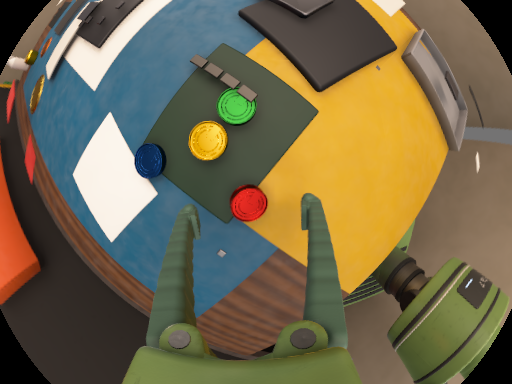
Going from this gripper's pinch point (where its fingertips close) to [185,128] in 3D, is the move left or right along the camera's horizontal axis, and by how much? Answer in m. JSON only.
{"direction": "left", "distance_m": 0.109}

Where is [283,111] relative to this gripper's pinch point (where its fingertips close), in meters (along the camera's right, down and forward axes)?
(0.054, -0.159, 0.020)

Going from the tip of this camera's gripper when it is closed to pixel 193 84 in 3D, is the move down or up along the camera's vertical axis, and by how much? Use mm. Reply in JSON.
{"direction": "up", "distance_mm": 211}

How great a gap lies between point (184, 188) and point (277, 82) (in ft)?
0.789

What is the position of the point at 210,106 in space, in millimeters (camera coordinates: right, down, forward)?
(-74, -140, 246)

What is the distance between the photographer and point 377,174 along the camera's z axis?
0.930ft

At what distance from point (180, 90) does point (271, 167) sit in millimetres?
210

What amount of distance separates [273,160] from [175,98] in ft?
0.666

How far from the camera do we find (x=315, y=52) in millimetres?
215

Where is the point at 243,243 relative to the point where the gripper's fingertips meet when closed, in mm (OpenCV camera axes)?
(-15, 69, 77)

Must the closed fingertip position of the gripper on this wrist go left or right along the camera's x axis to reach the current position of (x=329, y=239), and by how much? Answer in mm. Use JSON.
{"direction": "right", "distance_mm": 64}

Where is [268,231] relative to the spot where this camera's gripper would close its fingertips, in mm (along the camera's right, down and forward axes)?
(32, 43, 69)

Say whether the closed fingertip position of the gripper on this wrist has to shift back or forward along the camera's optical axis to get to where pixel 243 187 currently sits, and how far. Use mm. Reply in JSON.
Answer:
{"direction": "forward", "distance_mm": 32}

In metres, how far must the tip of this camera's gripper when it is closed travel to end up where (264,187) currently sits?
0.066

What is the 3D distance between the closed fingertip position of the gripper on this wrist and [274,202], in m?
0.071

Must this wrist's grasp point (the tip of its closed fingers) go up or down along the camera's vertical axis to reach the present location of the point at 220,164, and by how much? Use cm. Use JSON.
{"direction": "up", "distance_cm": 7.3}

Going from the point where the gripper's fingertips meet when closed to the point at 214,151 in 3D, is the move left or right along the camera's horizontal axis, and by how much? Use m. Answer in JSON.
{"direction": "left", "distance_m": 0.055}

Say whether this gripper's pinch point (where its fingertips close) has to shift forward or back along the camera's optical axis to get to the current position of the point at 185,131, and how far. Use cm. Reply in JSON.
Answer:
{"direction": "forward", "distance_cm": 2.2}

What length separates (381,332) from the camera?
0.680m

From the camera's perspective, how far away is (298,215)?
296 mm
